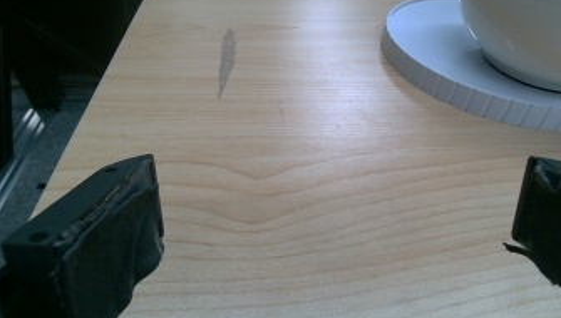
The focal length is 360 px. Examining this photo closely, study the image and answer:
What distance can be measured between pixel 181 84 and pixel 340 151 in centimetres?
10.7

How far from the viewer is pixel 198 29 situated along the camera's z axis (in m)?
0.279

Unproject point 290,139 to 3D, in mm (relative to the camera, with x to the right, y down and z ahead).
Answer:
(5, -10, 188)

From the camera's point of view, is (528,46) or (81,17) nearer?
(528,46)

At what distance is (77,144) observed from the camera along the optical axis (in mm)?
182

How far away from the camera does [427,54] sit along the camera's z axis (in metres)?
0.234

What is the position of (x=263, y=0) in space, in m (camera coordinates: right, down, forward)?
(-0.014, -0.140, 0.324)

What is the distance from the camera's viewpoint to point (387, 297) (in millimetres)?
127

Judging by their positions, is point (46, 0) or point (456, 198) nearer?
point (456, 198)

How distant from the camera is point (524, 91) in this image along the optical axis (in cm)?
20.5

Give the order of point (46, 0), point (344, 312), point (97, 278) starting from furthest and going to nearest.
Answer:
point (46, 0) > point (344, 312) > point (97, 278)

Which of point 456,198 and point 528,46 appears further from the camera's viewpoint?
point 528,46

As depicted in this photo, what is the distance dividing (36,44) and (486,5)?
1369 millimetres

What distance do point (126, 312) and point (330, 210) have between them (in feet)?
0.277

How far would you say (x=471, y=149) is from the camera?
0.610 feet

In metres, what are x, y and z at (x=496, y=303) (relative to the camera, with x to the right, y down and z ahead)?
(0.077, 0.052, 0.125)

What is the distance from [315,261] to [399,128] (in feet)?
0.322

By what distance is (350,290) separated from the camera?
12.8cm

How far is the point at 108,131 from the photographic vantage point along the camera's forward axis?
189 mm

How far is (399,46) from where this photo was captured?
240 millimetres

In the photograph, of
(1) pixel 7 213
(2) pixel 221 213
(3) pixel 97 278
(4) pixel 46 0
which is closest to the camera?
(3) pixel 97 278

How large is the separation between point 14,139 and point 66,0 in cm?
49.3

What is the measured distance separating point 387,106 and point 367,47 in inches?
2.93
